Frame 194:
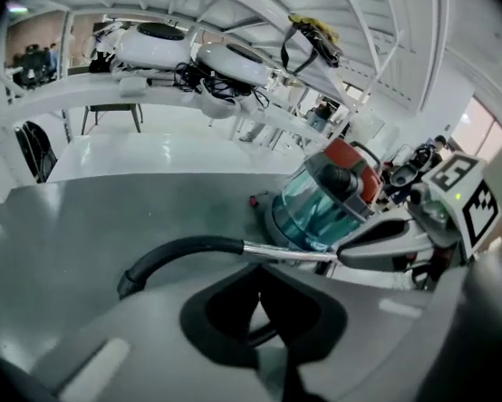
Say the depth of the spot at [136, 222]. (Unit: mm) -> 353 mm
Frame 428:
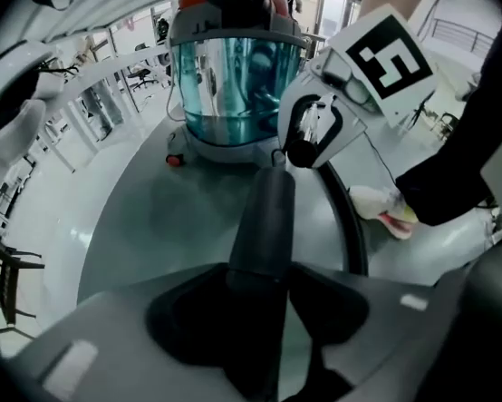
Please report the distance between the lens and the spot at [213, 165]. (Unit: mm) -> 392 mm
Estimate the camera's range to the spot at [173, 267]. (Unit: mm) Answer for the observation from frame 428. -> 246 mm
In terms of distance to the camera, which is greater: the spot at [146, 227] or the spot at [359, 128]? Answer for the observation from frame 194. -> The spot at [359, 128]
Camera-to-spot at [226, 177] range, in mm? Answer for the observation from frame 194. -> 692 mm
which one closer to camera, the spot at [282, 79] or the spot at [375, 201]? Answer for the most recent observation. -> The spot at [282, 79]
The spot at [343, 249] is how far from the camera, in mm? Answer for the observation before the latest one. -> 141 mm
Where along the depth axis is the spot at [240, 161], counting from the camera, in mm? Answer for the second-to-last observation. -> 1133 mm
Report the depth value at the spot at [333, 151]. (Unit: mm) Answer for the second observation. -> 153 mm
